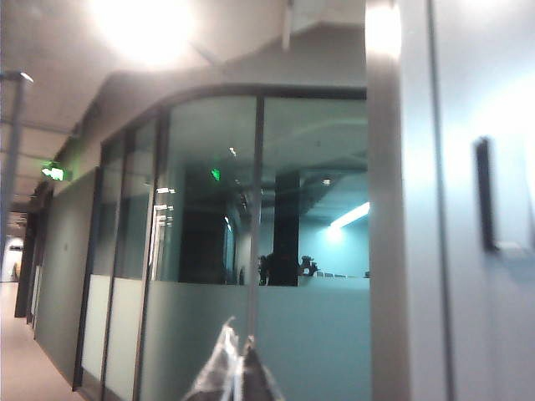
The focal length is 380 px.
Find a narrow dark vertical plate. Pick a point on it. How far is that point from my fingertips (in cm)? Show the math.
Where the fingertips would meet: at (237, 353), depth: about 9.5 cm
Narrow dark vertical plate: at (485, 195), depth: about 27.6 cm
Forward = object depth - fingertip depth = 27.6 - 9.5 = 18.1 cm
Right of the fingertips: about 16.1 cm
Down from the fingertips: about -4.2 cm
Total distance = sqrt(forward^2 + right^2 + down^2) = sqrt(18.1^2 + 16.1^2 + (-4.2)^2) = 24.6 cm
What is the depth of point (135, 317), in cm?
292.2
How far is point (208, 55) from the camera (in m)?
2.339
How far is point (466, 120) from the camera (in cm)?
28.7
